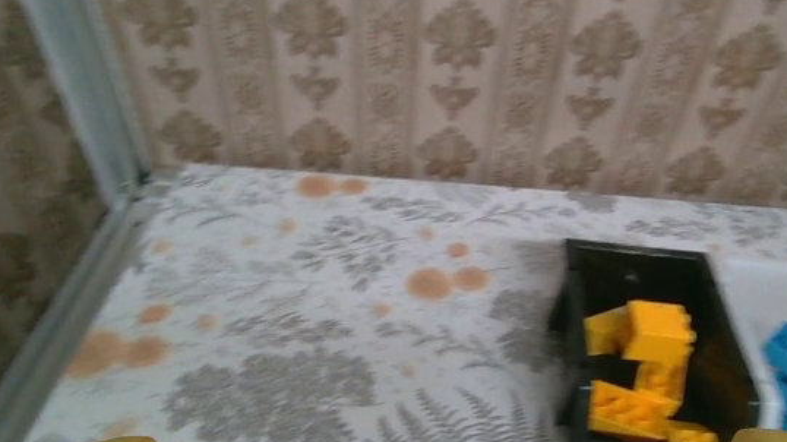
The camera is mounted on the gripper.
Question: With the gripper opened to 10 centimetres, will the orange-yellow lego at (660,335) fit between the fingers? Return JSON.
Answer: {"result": true}

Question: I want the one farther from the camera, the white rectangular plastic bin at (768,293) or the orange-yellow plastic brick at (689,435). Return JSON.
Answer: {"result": "white rectangular plastic bin"}

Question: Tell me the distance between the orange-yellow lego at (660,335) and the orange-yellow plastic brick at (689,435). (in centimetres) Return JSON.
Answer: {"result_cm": 7.2}

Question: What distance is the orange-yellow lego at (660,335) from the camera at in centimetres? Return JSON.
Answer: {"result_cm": 40.9}

